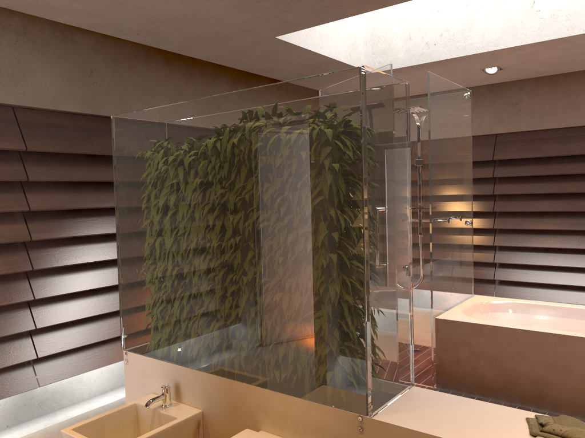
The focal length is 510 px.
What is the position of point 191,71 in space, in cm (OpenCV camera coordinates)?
(-86, -127, 434)

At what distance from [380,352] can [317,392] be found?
291mm

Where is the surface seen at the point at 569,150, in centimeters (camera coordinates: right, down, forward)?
(280, -69, 512)

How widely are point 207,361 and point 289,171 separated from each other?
94 cm

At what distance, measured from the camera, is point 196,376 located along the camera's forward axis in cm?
228

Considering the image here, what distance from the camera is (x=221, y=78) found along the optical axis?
463 centimetres

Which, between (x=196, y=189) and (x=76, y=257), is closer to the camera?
(x=196, y=189)

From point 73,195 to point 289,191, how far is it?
216 centimetres

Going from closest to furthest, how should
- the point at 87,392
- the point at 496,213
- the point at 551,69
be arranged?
the point at 87,392, the point at 551,69, the point at 496,213

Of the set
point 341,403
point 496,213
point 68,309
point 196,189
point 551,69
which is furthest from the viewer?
point 496,213

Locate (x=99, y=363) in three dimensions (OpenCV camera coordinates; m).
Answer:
(-1.37, 1.03, 3.59)

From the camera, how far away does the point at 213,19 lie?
317cm

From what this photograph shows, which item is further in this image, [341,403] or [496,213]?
[496,213]

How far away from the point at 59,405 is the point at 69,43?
2.51 metres

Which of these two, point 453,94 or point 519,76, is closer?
point 453,94

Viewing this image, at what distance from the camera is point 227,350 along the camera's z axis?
2.15m

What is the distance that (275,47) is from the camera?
3.81m

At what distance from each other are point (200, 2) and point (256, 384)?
2.13 m

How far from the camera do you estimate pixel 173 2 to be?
2.89 m

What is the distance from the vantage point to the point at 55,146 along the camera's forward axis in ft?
10.9

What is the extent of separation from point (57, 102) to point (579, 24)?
3737 millimetres

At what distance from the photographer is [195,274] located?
2243mm

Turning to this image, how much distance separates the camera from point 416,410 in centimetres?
180
